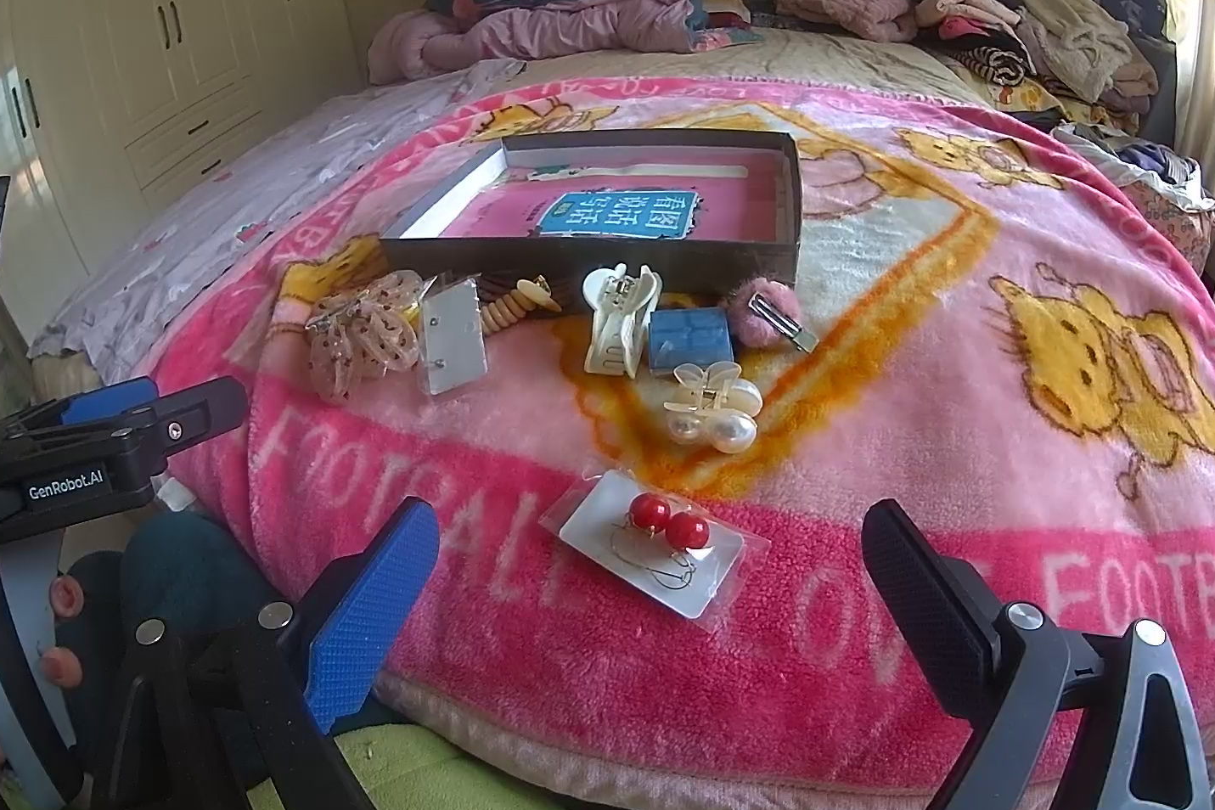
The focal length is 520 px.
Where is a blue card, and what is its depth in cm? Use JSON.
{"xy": [638, 214], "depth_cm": 40.9}
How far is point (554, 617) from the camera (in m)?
0.195
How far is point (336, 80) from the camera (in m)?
2.237
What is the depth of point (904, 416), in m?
0.244
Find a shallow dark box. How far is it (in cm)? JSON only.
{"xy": [709, 267], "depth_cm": 31.4}
